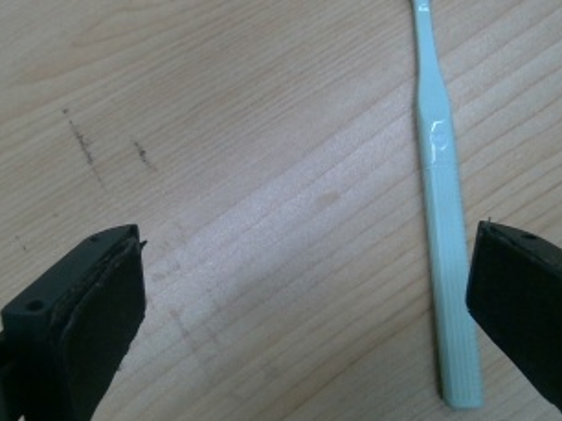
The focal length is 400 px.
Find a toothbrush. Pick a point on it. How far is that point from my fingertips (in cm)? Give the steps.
Where the fingertips would meet: at (298, 247), depth ≈ 11.4 cm
Toothbrush: at (443, 212), depth ≈ 14.4 cm
Ahead = object depth - fingertip depth = 14.4 - 11.4 = 3.0 cm
Right of the fingertips ≈ 5.5 cm
Down from the fingertips ≈ -1.1 cm
Distance = √(ahead² + right² + down²) = √(3.0² + 5.5² + (-1.1)²) = 6.4 cm
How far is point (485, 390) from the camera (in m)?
0.139
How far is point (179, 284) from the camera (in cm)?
15.8
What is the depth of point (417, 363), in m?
0.143
